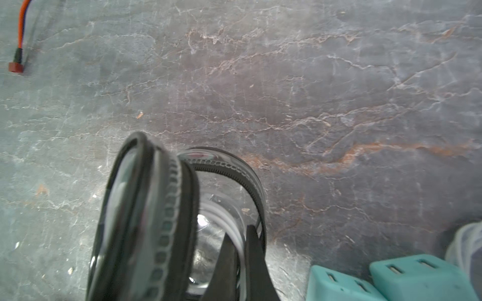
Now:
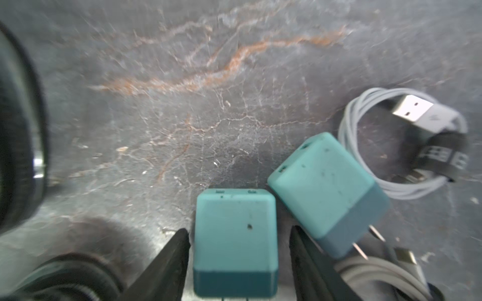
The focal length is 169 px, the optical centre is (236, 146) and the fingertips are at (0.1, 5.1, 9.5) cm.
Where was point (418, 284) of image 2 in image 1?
out of view
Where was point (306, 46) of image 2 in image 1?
[424, 154]
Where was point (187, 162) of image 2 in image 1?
[296, 235]
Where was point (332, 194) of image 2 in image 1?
out of view
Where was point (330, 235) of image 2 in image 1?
out of view
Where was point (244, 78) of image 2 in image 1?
[357, 172]
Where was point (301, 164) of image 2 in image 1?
[423, 282]
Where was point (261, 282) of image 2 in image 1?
out of view
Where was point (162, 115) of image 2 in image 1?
[280, 189]
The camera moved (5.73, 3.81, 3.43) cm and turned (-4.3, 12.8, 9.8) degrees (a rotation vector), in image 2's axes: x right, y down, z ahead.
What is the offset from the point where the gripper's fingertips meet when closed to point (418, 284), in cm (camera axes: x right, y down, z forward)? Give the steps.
Match in image 1: out of view, so can't triangulate
Estimated depth ≈ 9.2 cm
Right of the camera ≈ 9.9 cm
Down from the camera ≈ 7.1 cm
From the fingertips = (right, down, depth) − fingertips = (9.9, 7.1, 9.2) − (0.1, 5.1, 9.5) = (9.8, 2.0, -0.3) cm
If I closed now, would that point be between the fingertips? no
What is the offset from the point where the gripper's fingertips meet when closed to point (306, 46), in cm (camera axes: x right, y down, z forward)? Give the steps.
Match in image 1: (424, 154)
Lens distortion: small, but non-square pixels can throw off triangulation
Estimated depth ≈ 11.6 cm
Right of the camera ≈ 4.8 cm
Down from the camera ≈ -6.4 cm
From the fingertips = (right, down, depth) − fingertips = (4.8, -6.4, 11.6) − (0.1, 5.1, 9.5) = (4.7, -11.5, 2.1) cm
If I closed now, would that point be between the fingertips? no
